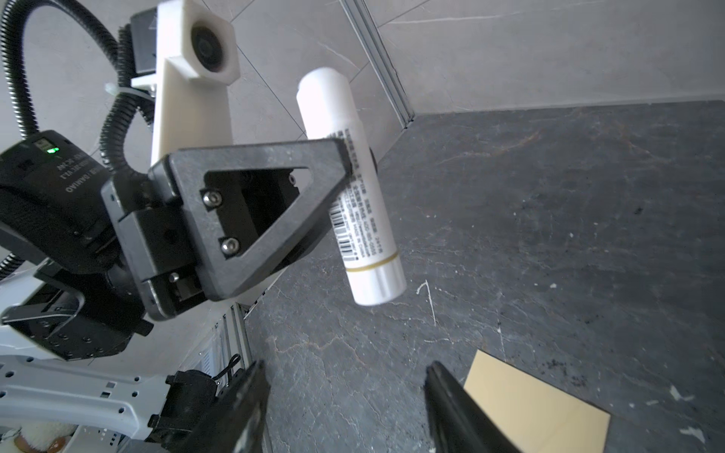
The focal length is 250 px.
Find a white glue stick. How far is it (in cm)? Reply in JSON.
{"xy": [353, 188], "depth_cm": 10.2}
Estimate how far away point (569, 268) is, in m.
0.295
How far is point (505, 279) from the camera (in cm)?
32.8
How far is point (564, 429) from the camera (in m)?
0.225
